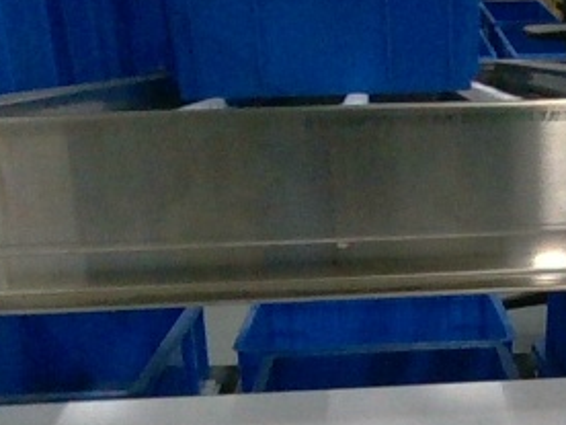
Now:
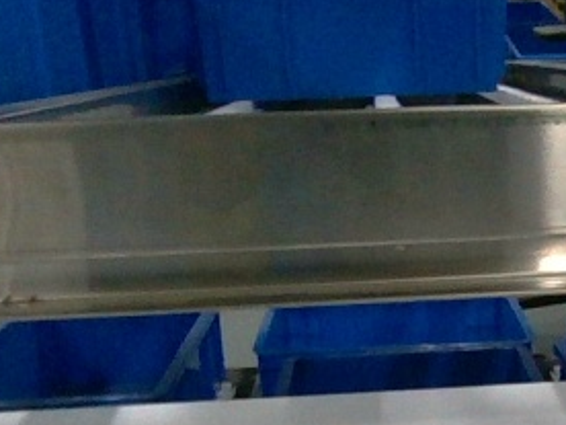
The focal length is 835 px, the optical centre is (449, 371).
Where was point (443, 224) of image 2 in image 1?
[383, 222]
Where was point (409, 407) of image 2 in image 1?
[356, 405]
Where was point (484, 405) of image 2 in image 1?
[432, 403]
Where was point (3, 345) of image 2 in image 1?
out of view
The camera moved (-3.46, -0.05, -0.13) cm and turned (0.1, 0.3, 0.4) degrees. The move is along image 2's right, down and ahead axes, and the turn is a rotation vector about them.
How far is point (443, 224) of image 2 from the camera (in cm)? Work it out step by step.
Match in image 1: (383, 222)
Lens distortion: small
With the camera's turn undone = (383, 222) rotated by (-0.1, -0.3, -0.4) degrees = (378, 224)
Shift in x = 378 - 443 = -65 px
Pixels from centre = 378 - 449 = -71 px
Depth = (focal length × move right - pixels from centre × move ahead) / shift = (835 × (-3.46) - (-71) × (-0.13)) / (-65) = (-2889.1 - 9.23) / (-65) = -2898.33 / (-65) = 44.6 cm
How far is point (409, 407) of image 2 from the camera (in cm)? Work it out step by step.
Match in image 1: (356, 405)
Lens distortion: small
With the camera's turn undone = (356, 405) rotated by (-0.1, -0.3, -0.4) degrees = (352, 407)
Shift in x = 352 - 409 = -57 px
Pixels from centre = 352 - 449 = -97 px
Depth = (focal length × move right - pixels from centre × move ahead) / shift = (835 × (-3.46) - (-97) × (-0.13)) / (-57) = (-2889.1 - 12.61) / (-57) = -2901.71 / (-57) = 50.9 cm
